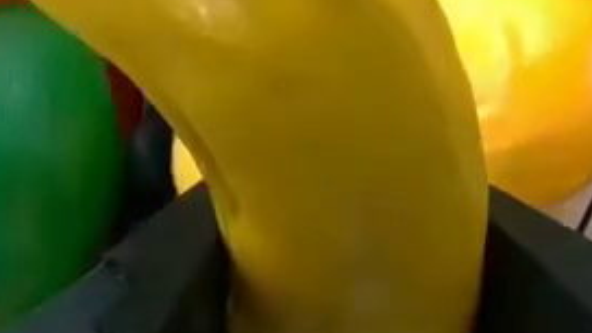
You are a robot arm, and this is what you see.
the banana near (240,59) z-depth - 6.8 centimetres.
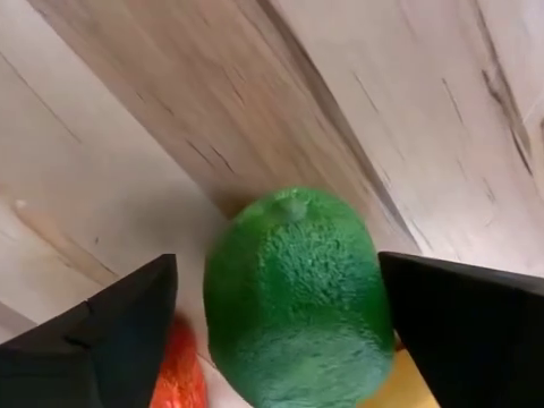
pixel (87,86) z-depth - 8.4 centimetres.
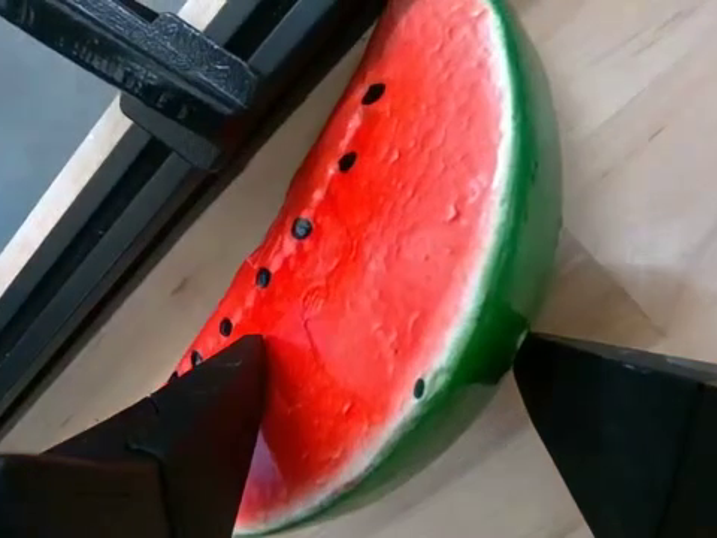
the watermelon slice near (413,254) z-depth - 8.7 centimetres.
